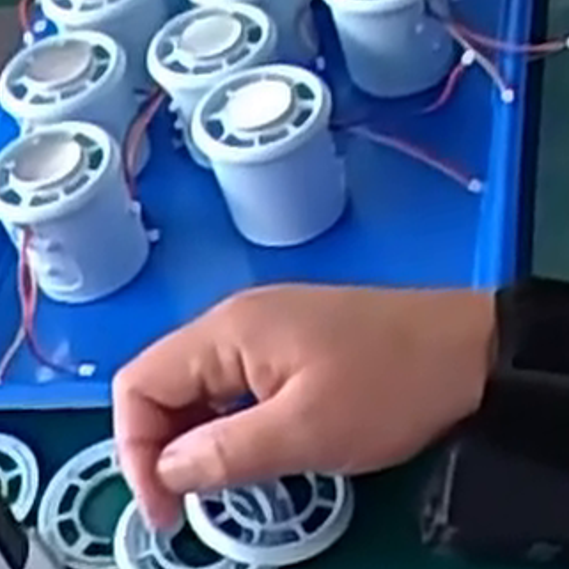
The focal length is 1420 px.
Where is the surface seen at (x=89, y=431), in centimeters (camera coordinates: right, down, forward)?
(-7.5, 5.6, 55.4)

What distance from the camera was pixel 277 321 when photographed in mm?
448

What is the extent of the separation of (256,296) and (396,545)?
10.4cm

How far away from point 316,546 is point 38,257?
185 millimetres

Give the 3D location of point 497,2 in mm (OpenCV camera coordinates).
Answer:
(108, -143, 708)

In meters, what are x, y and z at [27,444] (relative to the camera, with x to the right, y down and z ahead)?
(-0.099, 0.061, 0.558)

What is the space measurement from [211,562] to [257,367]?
0.271 ft

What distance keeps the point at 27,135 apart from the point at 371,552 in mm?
247

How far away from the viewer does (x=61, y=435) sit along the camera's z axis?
555 mm

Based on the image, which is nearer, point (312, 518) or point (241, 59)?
point (312, 518)

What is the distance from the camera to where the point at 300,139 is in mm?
577

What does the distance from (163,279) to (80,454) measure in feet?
0.393

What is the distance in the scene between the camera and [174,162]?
0.681 m

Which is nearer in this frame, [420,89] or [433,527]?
[433,527]

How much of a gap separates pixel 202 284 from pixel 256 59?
4.30 inches

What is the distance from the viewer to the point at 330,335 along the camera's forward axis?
17.32 inches

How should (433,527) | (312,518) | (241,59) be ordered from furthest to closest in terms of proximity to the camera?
(241,59) → (312,518) → (433,527)

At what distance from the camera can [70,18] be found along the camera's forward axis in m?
0.678

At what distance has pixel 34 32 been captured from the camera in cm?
71.4

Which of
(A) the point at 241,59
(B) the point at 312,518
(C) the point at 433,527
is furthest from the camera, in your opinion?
(A) the point at 241,59

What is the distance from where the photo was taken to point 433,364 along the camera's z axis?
1.455 ft

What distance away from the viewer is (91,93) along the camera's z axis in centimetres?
63.1
